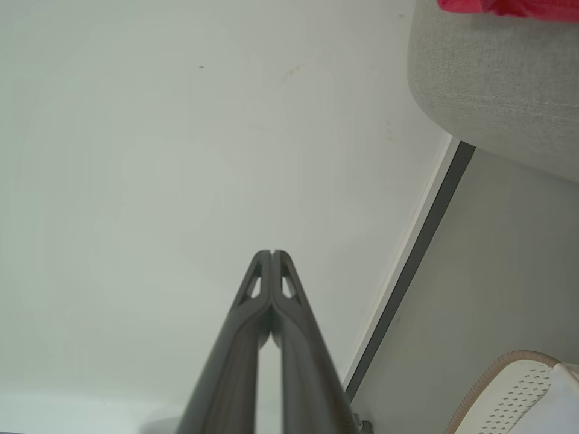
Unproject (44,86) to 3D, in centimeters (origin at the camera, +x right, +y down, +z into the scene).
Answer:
(-44.8, -24.0, 51.7)

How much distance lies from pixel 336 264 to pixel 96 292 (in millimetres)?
624

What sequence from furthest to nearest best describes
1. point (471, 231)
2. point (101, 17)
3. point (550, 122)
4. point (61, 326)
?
point (61, 326), point (471, 231), point (101, 17), point (550, 122)

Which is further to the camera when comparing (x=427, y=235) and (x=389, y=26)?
(x=427, y=235)

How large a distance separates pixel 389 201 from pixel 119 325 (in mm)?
786

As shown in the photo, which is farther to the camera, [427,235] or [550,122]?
[427,235]

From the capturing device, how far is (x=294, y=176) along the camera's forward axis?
2.124 feet

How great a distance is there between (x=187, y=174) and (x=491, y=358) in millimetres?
701

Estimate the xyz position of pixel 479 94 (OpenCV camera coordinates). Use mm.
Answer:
(153, -99, 248)

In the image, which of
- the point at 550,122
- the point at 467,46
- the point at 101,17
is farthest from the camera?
the point at 101,17

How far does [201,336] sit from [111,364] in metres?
0.306

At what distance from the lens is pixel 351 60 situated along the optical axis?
567mm

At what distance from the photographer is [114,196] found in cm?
61.9

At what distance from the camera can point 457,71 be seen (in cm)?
26.6

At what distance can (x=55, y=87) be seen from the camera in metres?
0.520

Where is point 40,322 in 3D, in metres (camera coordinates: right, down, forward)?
(-0.684, 0.289, 0.735)

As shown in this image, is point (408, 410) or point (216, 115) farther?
point (408, 410)

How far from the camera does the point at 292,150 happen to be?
0.623m

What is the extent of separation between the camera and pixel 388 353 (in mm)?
855

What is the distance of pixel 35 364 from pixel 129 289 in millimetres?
452

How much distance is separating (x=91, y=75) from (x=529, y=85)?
62.9 cm

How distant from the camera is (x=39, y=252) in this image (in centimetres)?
64.9

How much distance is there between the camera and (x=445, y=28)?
27.2cm
